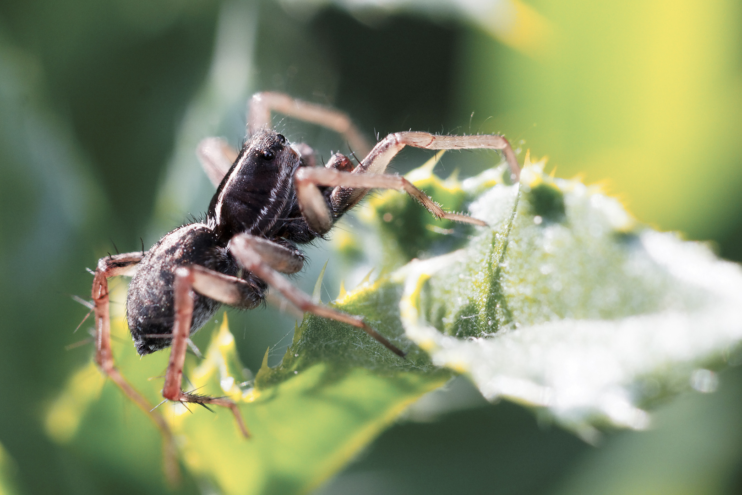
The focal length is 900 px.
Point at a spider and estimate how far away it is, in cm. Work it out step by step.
Position in the image: (252, 235)
Endpoints: (95, 360), (495, 134)
Span in the image = √((495 − 95)² + (360 − 134)²) = 459 px
Real span ≈ 1.3 cm
Depth = focal length × real span / span in the image = 900 × 1.3 / 459 = 2.5 cm
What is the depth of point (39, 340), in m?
0.023
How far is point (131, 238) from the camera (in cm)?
2.7
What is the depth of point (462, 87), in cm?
2.8
